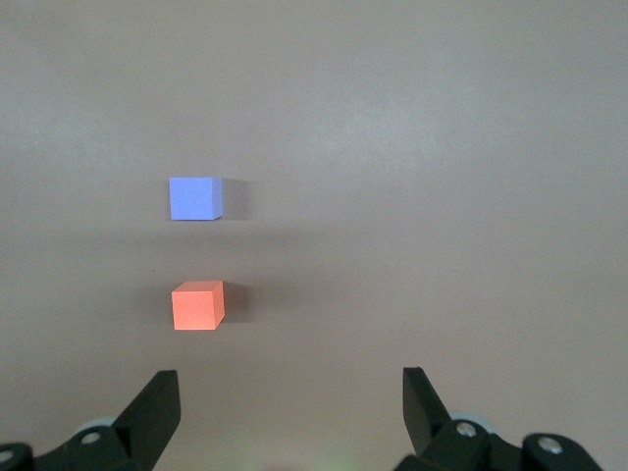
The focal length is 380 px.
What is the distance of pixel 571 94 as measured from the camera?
565mm

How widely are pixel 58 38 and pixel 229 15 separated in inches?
10.22

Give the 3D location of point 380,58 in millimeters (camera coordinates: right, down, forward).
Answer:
(95, -266, 561)

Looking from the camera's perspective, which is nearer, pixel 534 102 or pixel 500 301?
pixel 534 102

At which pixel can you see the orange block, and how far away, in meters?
(196,305), 0.564 meters

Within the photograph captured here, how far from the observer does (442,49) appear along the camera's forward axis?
558 mm

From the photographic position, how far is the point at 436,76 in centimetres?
56.4

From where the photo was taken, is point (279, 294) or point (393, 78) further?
point (279, 294)

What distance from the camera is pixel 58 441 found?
0.68 meters

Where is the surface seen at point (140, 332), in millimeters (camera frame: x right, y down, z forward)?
(-298, 161, 640)

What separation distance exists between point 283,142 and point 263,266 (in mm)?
198

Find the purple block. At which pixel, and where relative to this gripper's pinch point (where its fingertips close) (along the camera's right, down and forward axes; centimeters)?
(195, 198), offset (-16.0, -11.4, 37.2)

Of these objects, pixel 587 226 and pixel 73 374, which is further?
pixel 73 374

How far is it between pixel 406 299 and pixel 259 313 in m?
0.24

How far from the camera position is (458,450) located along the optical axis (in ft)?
0.31

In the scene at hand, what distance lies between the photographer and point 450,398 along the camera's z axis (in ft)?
2.14

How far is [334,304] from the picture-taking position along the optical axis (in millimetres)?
627

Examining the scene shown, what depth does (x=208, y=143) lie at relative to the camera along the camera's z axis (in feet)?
1.92

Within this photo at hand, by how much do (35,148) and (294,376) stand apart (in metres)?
0.56
